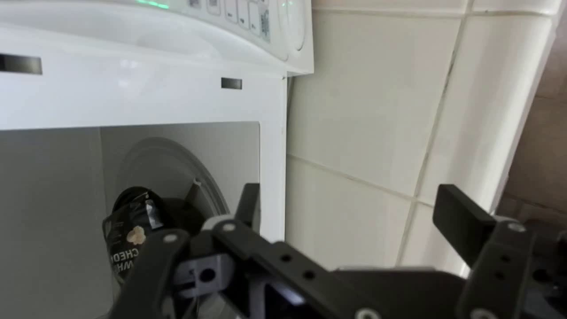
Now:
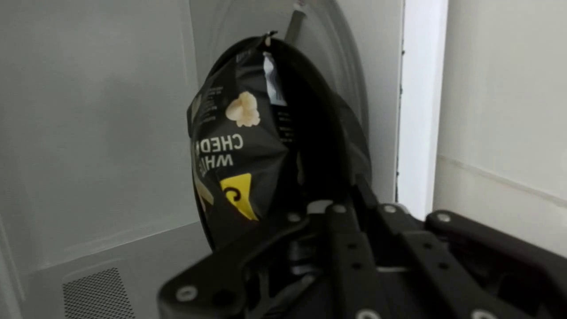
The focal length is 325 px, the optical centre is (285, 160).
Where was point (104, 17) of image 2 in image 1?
[18, 149]
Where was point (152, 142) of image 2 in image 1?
[55, 252]
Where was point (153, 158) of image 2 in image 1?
[55, 266]
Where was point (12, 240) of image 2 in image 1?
out of view
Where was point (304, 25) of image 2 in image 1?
[201, 196]
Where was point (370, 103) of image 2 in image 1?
hidden
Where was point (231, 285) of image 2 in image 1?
on the gripper
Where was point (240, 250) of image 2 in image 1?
on the gripper
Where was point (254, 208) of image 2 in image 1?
out of view
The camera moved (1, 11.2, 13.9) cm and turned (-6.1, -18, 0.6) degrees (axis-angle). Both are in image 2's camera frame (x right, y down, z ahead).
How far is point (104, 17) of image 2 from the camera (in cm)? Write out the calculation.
Match in image 1: (18, 149)
Lens distortion: small
With the camera's turn undone = (18, 149) rotated by (6.1, 18, -0.6) degrees = (156, 121)
Disparity in y = 121 − 17 = 104 px
Pixels from centre = 121 − 160 = -39 px
Depth = (focal length × move down − pixels from centre × move ahead) / disparity = (325 × 11.2 − (-39) × 13.9) / 104 = (3640 − (-542.1)) / 104 = 4182.1 / 104 = 40.2 cm
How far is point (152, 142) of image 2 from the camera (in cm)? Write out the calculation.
Match in image 1: (55, 252)
Lens distortion: small
With the camera's turn undone = (55, 252) rotated by (6.1, 18, -0.6) degrees = (188, 207)
Disparity in y = 207 − 142 = 65 px
Pixels from centre = 207 − 160 = 47 px
Depth = (focal length × move down − pixels from centre × move ahead) / disparity = (325 × 11.2 − 47 × 13.9) / 65 = (3640 − 653.3) / 65 = 2986.7 / 65 = 45.9 cm
